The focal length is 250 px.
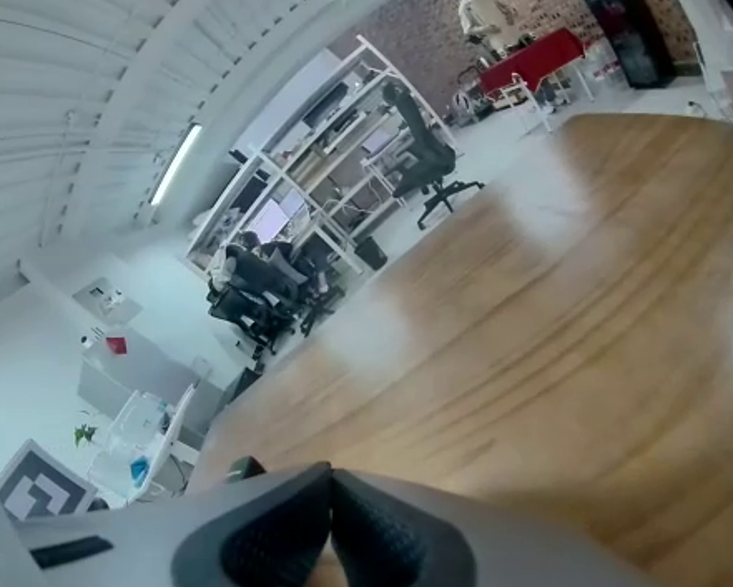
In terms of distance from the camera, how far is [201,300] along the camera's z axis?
293.3 centimetres

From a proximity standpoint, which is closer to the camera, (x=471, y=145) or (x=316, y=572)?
(x=316, y=572)

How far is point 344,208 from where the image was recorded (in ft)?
11.241

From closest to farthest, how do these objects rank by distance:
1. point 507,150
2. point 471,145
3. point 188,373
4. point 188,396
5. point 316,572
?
1. point 316,572
2. point 188,396
3. point 188,373
4. point 507,150
5. point 471,145

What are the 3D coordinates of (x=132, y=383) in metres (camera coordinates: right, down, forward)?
(-1.536, 0.533, 1.132)

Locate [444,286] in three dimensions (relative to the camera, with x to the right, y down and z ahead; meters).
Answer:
(0.080, -0.008, 0.257)

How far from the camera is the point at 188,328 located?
232.3 centimetres

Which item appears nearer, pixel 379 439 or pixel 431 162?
pixel 379 439

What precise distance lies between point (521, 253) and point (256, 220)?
310.2 cm

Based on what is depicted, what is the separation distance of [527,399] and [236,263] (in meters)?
2.078

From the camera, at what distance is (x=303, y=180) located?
3.013m

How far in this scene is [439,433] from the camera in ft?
0.478

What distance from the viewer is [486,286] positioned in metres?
0.216

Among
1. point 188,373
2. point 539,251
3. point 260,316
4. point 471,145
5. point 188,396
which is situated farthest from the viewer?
point 471,145

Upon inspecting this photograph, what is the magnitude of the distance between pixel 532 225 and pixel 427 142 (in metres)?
1.938

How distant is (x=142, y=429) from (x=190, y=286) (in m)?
2.638

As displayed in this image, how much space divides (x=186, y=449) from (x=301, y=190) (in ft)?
9.687

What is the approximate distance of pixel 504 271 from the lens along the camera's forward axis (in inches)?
8.37

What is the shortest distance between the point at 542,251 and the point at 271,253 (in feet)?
7.258

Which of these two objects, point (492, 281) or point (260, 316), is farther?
point (260, 316)

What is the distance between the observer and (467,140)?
327.3cm

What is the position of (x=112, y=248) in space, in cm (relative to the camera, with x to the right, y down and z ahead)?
(-299.4, -70.6, 212.6)

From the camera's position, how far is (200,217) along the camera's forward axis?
3.519 metres
